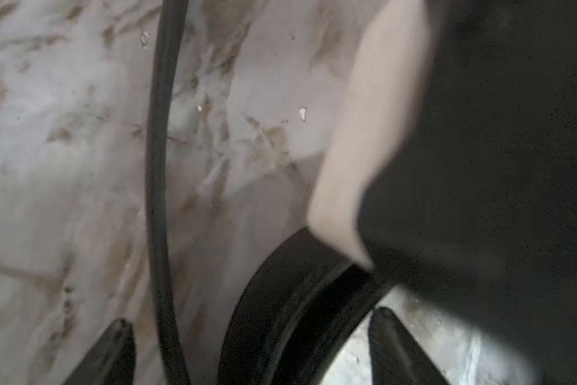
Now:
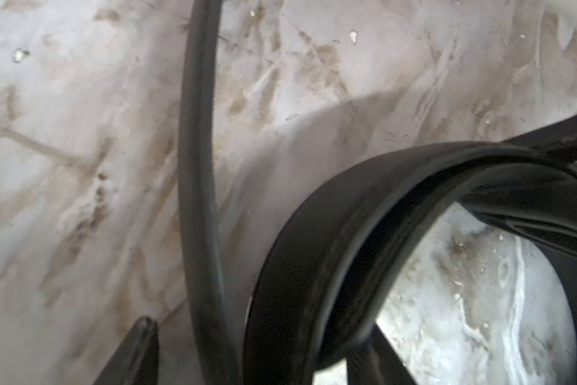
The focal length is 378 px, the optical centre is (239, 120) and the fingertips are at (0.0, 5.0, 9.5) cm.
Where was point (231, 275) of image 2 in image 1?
[195, 361]
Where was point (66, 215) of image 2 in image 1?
[39, 330]
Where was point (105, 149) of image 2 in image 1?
[68, 264]
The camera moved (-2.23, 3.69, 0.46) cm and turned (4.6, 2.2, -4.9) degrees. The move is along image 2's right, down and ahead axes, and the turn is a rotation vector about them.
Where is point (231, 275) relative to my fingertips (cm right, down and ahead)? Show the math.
In image 1: (195, 361)
Lens distortion: small
With the camera's turn undone = (195, 361) rotated by (-4.6, -2.2, 4.9) degrees = (154, 402)
Parallax in y = 402 - 275 = 127 px
Pixels from centre = 402 - 120 = 282 px
Depth = (focal length × move down - pixels from centre × move ahead) / parallax = (378 × 3.69 - 282 × 0.46) / 127 = (1394.82 - 129.72) / 127 = 1265.1 / 127 = 10.0 cm
Right of the camera ≈ -0.2 cm
Down from the camera ≈ 3.8 cm
From the fingertips = (right, down, depth) - fingertips = (-0.2, 3.8, 10.0) - (0.0, 5.0, 9.5) = (-0.2, -1.2, 0.5) cm
Would the fingertips close on that exact spot? maybe
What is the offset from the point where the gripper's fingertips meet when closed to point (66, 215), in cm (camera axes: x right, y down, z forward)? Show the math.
In image 1: (39, 330)
Lens distortion: small
With the camera's turn undone = (39, 330) rotated by (-4.6, -2.2, 4.9) degrees = (-10, 357)
Parallax in y = 357 - 215 = 142 px
Pixels from centre = 357 - 120 = 237 px
Depth = (focal length × move down - pixels from centre × move ahead) / parallax = (378 × 3.69 - 237 × 0.46) / 142 = (1394.82 - 109.02) / 142 = 1285.8 / 142 = 9.1 cm
Right of the camera ≈ -4.1 cm
Down from the camera ≈ 2.1 cm
From the fingertips = (right, down, depth) - fingertips = (-4.1, 2.1, 9.1) - (0.0, 5.0, 9.5) = (-4.1, -2.9, -0.4) cm
Would the fingertips close on that exact spot? no
